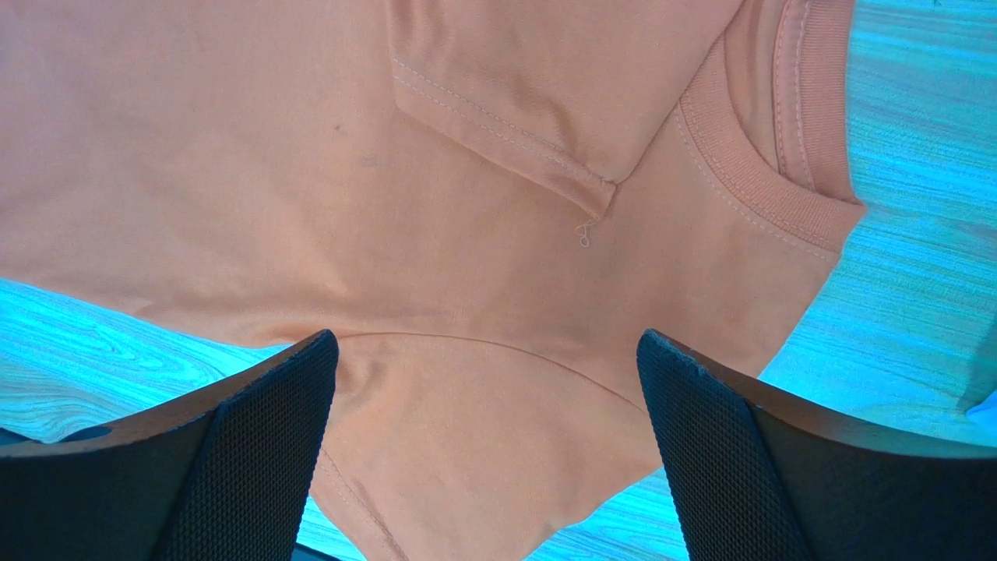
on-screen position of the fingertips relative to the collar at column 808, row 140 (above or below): below
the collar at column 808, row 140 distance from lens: 21 cm
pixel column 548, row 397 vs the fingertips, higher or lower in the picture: lower
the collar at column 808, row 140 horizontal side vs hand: right
